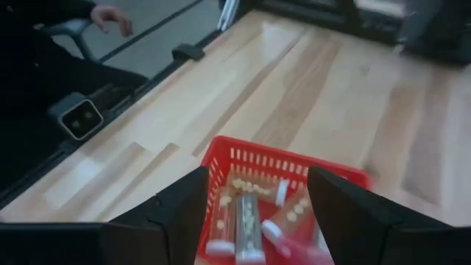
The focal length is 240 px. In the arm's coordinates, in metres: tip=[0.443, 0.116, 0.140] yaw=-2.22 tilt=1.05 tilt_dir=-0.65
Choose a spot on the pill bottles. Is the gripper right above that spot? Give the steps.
Pill bottles: pixel (246, 216)
Spot straight below the gripper: (247, 251)
Offset right in the picture ~ 0.001 m
Offset up in the picture ~ 0.033 m
Picture right, in the arm's axes = (cos(yaw), sin(yaw)) = (cos(-2.22), sin(-2.22)) = (-0.605, -0.797)
Picture up, in the arm's axes = (-sin(yaw), cos(yaw)) = (0.797, -0.605)
Move = offset right * picture right + offset up * picture up = 0.001 * (-0.605, -0.797) + 0.033 * (0.797, -0.605) = (0.026, -0.021) m
Goal = tip + move = (0.443, 0.116) + (0.026, -0.021) = (0.469, 0.095) m
Length of the move = sqrt(0.026**2 + (-0.021)**2) = 0.033 m
Lined up (within 0.02 m)? 0.033 >= 0.02, so no
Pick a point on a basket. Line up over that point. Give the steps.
Basket: pixel (295, 165)
Spot straight below the gripper: (247, 251)
Offset right in the picture ~ 0.050 m
Offset up in the picture ~ 0.074 m
Picture right, in the arm's axes = (cos(yaw), sin(yaw)) = (cos(-2.22), sin(-2.22)) = (-0.605, -0.797)
Picture up, in the arm's axes = (-sin(yaw), cos(yaw)) = (0.797, -0.605)
Move = offset right * picture right + offset up * picture up = 0.050 * (-0.605, -0.797) + 0.074 * (0.797, -0.605) = (0.029, -0.085) m
Goal = tip + move = (0.443, 0.116) + (0.029, -0.085) = (0.472, 0.031) m
Length of the move = sqrt(0.029**2 + (-0.085)**2) = 0.090 m
Lined up to begin with (within 0.02 m)? 0.090 >= 0.02, so no
